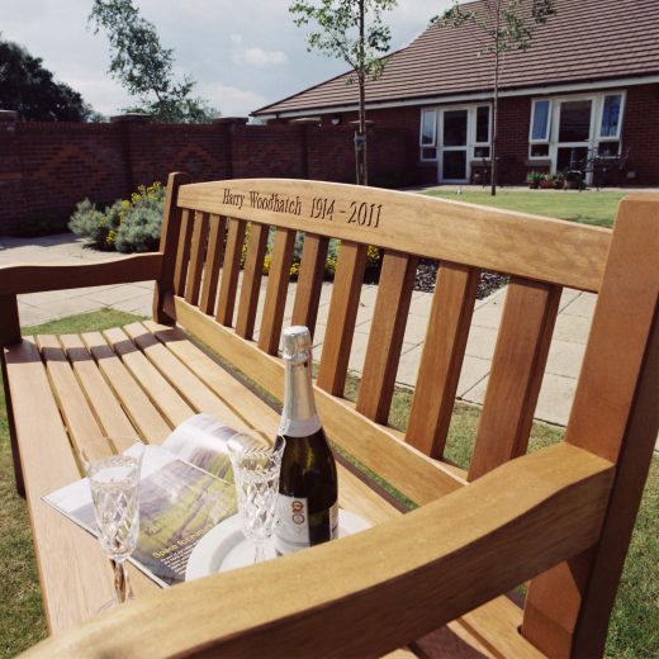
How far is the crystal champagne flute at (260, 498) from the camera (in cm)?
108.1
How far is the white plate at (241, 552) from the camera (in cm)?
114.6
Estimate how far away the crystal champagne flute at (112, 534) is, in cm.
110.4
